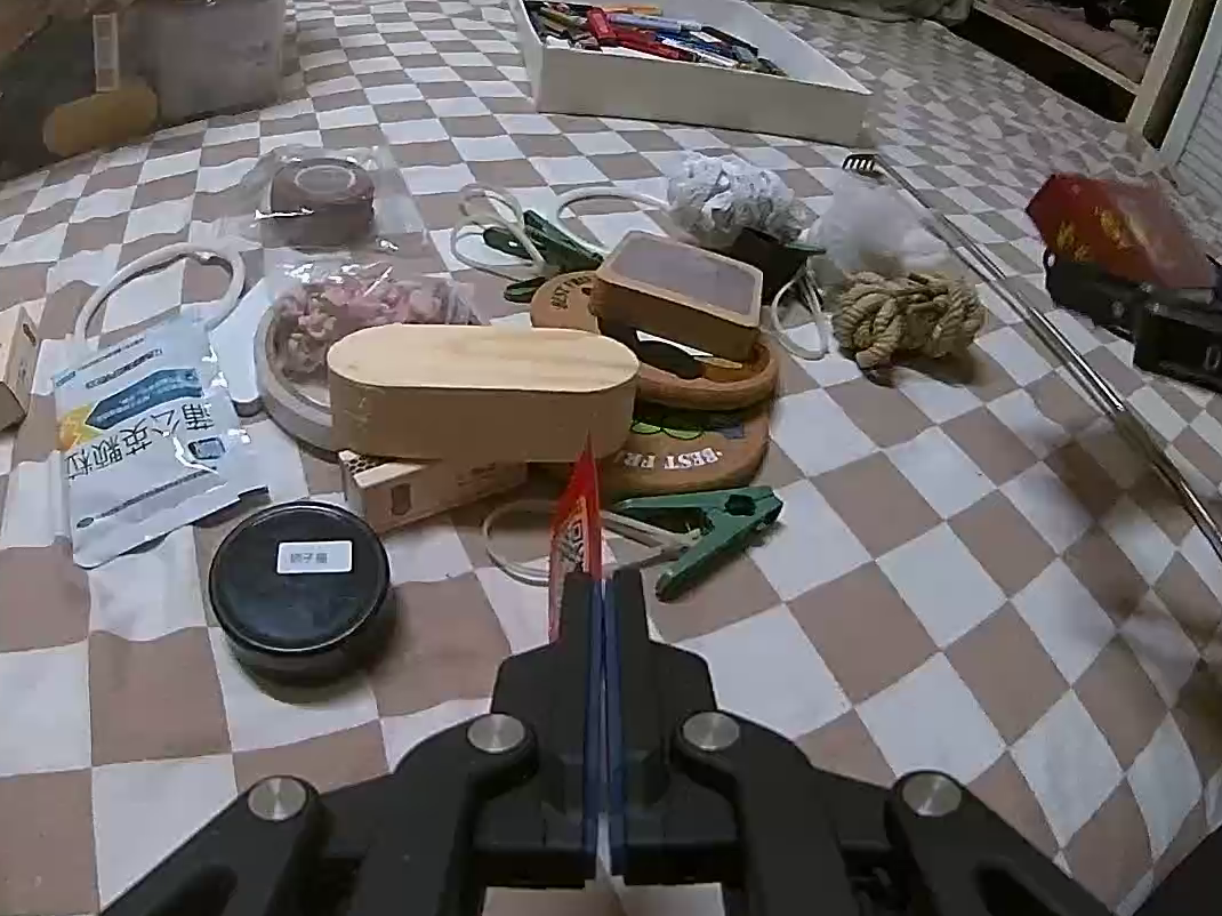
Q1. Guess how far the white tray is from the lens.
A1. approx. 0.478 m

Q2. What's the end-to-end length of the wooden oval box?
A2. approx. 0.086 m

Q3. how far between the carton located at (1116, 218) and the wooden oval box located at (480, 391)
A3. approx. 0.230 m

